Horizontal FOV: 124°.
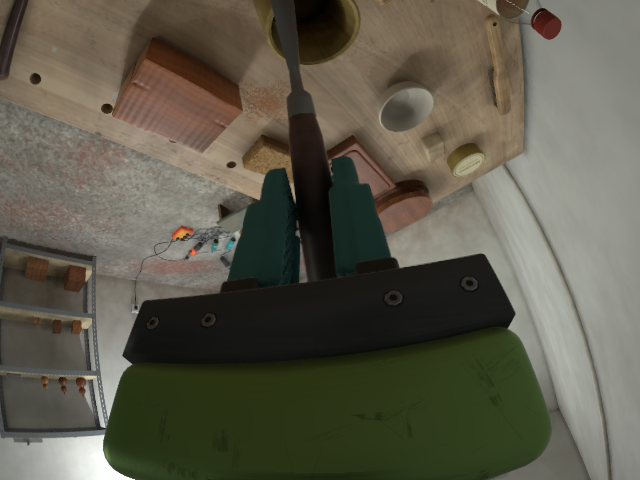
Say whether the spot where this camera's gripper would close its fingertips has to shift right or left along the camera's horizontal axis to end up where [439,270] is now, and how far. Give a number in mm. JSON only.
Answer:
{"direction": "right", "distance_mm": 31}

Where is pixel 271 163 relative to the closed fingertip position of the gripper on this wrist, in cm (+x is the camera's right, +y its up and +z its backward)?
(-7.8, 10.1, -33.4)

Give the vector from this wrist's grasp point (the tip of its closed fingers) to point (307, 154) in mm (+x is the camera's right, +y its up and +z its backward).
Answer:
(-3, 14, 9)

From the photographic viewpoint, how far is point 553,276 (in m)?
1.012

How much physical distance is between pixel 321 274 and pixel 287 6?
6.52 inches

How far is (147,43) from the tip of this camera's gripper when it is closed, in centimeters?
30.2

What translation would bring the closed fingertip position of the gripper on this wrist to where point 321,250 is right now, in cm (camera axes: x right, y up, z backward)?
(0.4, -3.3, 0.9)

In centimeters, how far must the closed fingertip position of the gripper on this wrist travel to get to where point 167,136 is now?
27.9

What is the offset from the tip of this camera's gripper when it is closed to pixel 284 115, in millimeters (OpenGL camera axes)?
(-52, 166, -282)

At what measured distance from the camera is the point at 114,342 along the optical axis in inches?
87.20

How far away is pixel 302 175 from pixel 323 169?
0.011m

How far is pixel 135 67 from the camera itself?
252 millimetres

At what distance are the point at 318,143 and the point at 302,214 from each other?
3.7cm

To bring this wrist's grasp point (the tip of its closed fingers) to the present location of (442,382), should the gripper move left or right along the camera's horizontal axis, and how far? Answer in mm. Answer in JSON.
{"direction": "right", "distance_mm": 25}

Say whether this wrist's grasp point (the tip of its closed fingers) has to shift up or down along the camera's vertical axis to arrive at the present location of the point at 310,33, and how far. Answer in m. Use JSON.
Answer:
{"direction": "up", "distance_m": 0.198}

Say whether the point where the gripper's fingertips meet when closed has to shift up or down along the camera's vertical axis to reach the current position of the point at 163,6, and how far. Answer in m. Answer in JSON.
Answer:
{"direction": "up", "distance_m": 0.227}

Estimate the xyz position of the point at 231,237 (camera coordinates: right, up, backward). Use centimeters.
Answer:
(-77.1, 2.2, -250.9)

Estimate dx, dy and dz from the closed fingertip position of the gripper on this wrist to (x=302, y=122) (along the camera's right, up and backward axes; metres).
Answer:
(-0.005, 0.032, 0.008)

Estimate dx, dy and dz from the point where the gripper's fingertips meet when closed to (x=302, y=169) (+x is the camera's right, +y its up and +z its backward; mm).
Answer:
(-5, 7, 8)

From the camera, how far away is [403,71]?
40.2cm
